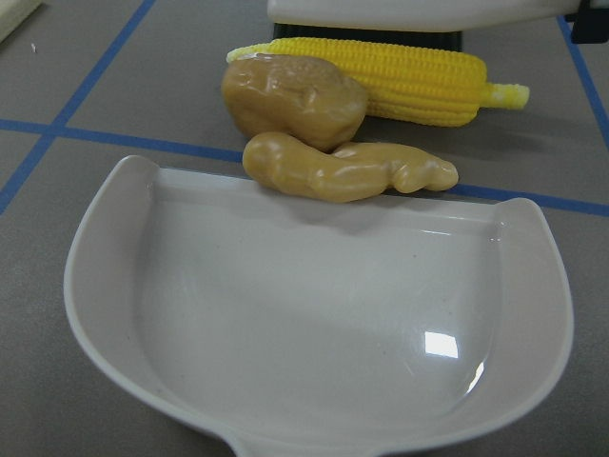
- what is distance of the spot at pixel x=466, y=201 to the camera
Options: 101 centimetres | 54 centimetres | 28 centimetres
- 28 centimetres
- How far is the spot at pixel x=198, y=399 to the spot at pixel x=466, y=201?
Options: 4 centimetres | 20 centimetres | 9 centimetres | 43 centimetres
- 20 centimetres
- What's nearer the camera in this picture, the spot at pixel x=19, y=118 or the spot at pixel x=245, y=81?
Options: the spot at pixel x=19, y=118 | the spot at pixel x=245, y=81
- the spot at pixel x=245, y=81
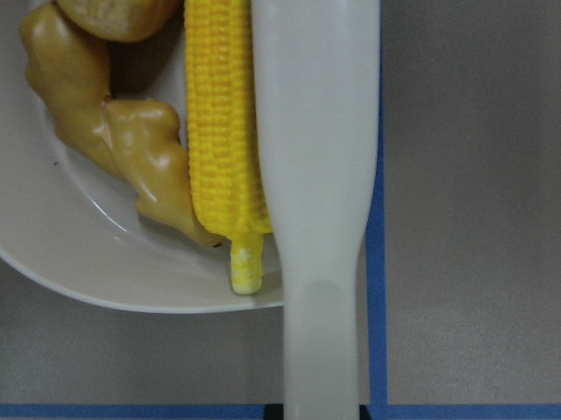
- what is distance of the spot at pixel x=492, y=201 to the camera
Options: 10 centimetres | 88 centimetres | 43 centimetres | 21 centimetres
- 21 centimetres
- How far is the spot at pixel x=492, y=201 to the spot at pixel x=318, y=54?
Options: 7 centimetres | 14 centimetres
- 14 centimetres
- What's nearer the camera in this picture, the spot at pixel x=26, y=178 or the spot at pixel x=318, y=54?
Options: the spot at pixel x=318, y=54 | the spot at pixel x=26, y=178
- the spot at pixel x=318, y=54
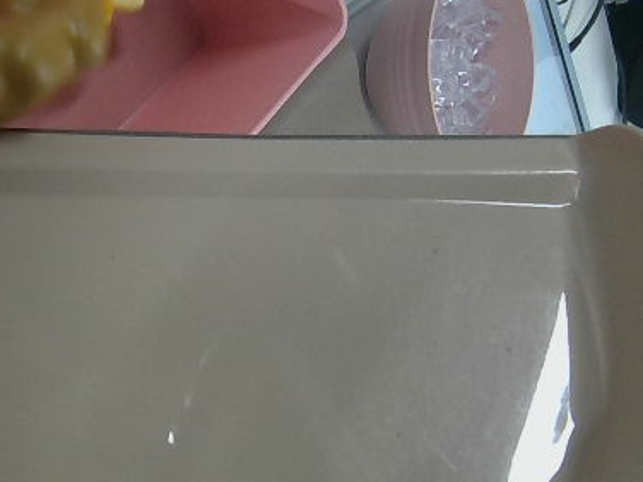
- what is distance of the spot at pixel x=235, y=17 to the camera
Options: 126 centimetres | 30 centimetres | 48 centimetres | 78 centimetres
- 48 centimetres
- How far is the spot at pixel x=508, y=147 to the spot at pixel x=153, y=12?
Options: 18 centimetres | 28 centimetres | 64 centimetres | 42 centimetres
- 28 centimetres
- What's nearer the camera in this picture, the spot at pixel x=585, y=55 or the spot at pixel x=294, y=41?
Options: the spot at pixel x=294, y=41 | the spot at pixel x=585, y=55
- the spot at pixel x=294, y=41
